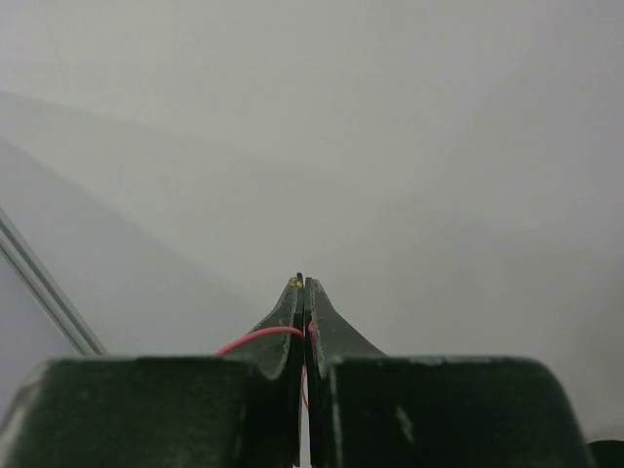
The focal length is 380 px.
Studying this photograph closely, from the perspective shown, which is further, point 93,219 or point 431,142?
point 93,219

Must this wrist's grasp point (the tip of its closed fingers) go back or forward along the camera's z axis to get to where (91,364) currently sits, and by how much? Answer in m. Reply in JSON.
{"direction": "back", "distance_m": 0.115}

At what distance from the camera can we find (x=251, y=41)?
392 millimetres

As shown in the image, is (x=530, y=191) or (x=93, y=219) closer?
(x=530, y=191)

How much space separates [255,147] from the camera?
1.459 ft

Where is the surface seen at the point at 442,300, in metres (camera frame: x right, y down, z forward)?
(0.161, 0.080, 0.464)

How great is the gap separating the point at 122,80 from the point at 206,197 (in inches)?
6.72

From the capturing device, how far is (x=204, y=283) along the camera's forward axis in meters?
0.57

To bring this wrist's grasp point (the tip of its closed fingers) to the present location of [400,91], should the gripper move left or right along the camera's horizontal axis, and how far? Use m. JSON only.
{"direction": "right", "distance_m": 0.090}

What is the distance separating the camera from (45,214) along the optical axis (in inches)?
23.90

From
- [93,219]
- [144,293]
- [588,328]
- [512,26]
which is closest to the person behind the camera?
[512,26]

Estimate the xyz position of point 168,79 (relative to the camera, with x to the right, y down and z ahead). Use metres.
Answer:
(-0.165, -0.180, 0.439)

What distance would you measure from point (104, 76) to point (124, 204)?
0.567 ft

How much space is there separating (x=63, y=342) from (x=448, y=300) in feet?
2.21

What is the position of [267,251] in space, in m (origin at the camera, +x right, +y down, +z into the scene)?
(-0.057, 0.021, 0.509)

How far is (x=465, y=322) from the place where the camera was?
468mm

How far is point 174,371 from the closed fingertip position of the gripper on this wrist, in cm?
11.7

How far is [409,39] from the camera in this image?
34.9 cm

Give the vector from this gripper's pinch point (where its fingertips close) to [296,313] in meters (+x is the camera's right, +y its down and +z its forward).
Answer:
(-0.002, 0.001, -0.043)

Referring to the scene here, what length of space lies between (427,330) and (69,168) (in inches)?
21.57

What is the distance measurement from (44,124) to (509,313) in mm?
656

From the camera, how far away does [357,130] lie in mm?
401

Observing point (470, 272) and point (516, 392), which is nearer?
point (516, 392)

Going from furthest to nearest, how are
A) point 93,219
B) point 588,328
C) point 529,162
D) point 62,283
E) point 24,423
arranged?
point 62,283
point 93,219
point 588,328
point 529,162
point 24,423

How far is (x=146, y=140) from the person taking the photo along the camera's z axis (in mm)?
486

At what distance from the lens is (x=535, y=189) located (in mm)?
374

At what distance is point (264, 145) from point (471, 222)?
9.67 inches
